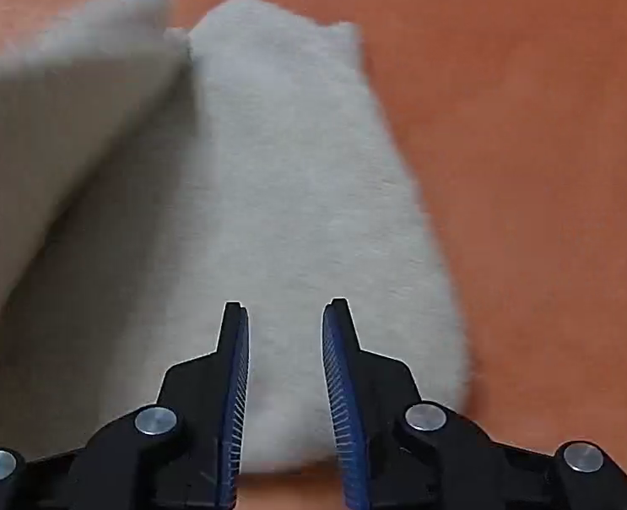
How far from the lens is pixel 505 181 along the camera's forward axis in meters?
0.22

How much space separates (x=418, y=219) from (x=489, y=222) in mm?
37

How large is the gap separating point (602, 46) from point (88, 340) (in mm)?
300

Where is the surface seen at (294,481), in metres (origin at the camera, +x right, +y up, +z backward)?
(-0.006, -0.085, -0.184)

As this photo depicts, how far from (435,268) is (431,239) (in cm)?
1.3

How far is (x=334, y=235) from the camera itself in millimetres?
206

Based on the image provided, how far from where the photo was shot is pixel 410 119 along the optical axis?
25.0cm

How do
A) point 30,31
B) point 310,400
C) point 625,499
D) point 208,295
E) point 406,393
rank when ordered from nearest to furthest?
point 625,499 < point 406,393 < point 310,400 < point 208,295 < point 30,31

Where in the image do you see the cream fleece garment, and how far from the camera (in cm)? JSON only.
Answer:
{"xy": [275, 198], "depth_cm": 22.2}

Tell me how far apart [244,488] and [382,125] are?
163 mm

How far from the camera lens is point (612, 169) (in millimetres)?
209

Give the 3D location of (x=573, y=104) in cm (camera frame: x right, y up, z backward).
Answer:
(13.1, 7.1, -23.1)

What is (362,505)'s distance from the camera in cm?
7.2

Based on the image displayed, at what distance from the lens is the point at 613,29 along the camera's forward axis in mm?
247

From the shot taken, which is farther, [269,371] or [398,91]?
[398,91]

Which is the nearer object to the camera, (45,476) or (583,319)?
(45,476)

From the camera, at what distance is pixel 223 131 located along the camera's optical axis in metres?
0.24

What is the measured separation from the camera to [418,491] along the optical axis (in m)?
0.07
